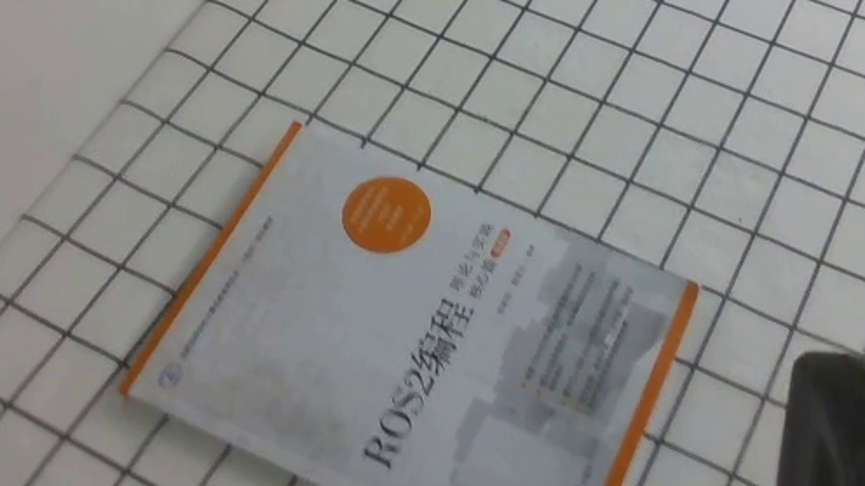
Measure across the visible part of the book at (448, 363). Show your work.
True size ≈ 25.8 cm
Endpoints: (205, 260), (636, 444)
Size in the image = √((636 − 205)² + (444 − 260)²) = 469 px
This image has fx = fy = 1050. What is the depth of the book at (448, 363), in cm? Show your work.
Depth = focal length × true size / size in the image = 1050 × 25.8 / 469 = 57.8 cm
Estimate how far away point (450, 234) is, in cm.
60.6
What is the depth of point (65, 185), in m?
0.643
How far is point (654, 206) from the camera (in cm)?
63.8
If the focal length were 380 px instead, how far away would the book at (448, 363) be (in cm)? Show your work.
Depth = focal length × true size / size in the image = 380 × 25.8 / 469 = 20.9 cm
